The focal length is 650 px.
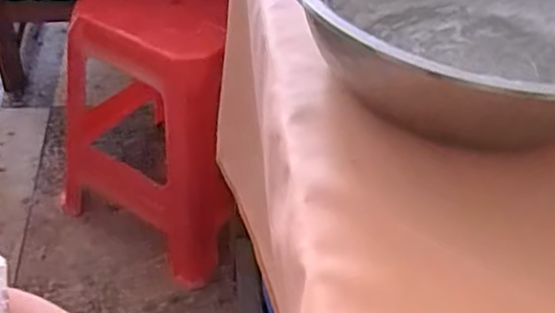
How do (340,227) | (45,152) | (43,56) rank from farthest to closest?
(43,56) > (45,152) > (340,227)

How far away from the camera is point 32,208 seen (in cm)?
135.1

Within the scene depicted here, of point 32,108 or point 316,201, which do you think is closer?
point 316,201

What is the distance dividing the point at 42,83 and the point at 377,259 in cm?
140.0

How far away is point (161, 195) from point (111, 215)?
14.4 cm

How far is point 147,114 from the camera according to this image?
5.009ft

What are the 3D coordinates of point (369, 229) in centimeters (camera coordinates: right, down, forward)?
(6.2, 4.8, 44.7)

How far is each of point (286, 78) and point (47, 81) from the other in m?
1.23

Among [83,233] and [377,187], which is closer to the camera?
[377,187]

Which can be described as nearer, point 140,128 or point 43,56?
point 140,128

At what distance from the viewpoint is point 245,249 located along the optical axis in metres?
1.15

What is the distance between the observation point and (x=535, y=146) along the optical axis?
0.51 metres

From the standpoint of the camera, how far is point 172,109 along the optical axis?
1113 millimetres

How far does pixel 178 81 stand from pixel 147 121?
48.0 cm

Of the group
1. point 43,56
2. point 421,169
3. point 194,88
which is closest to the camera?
point 421,169

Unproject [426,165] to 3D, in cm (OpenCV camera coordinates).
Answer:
(11.2, 0.6, 49.8)

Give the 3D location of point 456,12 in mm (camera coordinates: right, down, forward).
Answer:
(182, -147, 663)

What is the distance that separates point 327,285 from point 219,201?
2.573 ft

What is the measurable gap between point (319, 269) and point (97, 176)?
96.0cm

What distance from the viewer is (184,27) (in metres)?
1.07

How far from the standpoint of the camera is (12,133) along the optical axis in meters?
1.52

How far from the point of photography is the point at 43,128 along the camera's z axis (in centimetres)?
152.7

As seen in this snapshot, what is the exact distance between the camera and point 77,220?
1.32 m
